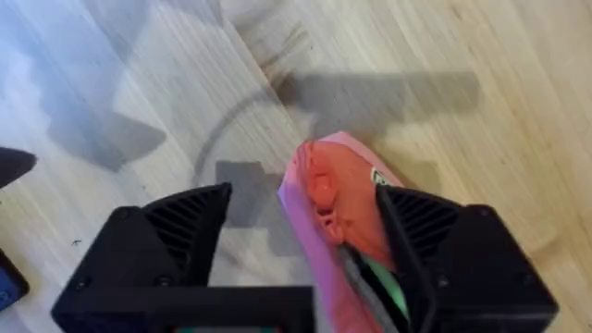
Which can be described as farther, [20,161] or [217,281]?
[217,281]

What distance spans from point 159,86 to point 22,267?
21.5cm

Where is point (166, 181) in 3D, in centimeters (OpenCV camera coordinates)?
(-11.2, 1.7, 28.7)

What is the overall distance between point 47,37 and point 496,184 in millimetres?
378

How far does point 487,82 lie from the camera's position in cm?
25.9

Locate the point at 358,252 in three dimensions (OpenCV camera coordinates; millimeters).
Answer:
(33, 52, 193)

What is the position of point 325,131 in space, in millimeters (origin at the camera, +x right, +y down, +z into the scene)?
(20, -24, 272)

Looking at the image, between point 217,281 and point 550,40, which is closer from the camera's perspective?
point 550,40

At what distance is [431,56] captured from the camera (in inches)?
10.13

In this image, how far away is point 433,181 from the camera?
275 mm

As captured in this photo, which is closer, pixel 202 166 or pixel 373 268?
pixel 373 268

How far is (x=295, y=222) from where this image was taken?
245 millimetres

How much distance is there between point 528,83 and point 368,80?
0.397 feet

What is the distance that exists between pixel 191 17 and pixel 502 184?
279mm

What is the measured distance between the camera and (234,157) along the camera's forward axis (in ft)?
0.92

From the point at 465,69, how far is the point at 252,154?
0.587ft

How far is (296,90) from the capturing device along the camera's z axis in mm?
267

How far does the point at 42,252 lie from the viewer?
12.03 inches

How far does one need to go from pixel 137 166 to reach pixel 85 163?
45 millimetres

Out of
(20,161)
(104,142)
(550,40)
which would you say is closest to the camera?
(20,161)

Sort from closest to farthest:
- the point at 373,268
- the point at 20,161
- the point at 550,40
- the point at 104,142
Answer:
1. the point at 20,161
2. the point at 373,268
3. the point at 550,40
4. the point at 104,142

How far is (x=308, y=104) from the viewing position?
10.57 inches

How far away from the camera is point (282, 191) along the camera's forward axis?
27.1 cm
